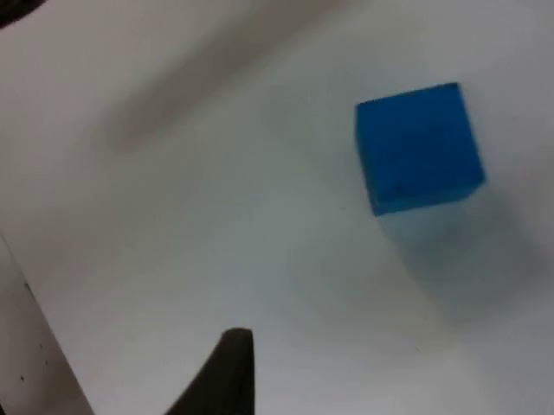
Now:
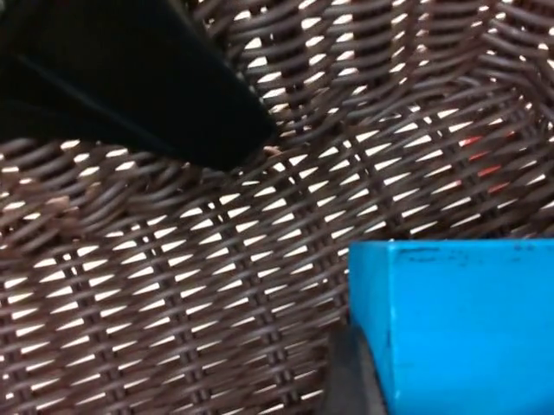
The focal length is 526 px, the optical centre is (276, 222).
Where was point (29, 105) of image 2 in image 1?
out of view
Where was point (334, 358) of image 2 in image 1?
on the gripper
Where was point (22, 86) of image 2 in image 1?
out of view
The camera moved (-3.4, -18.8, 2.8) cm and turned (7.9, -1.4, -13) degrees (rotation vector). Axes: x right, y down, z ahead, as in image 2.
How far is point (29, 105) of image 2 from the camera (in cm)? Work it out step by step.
Match in image 1: out of view, so can't triangulate
Depth by eye ~ 10.2 cm
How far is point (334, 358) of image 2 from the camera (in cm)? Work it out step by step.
Match in image 1: it moves with the camera, so can't triangulate
Depth by eye ~ 10.0 cm
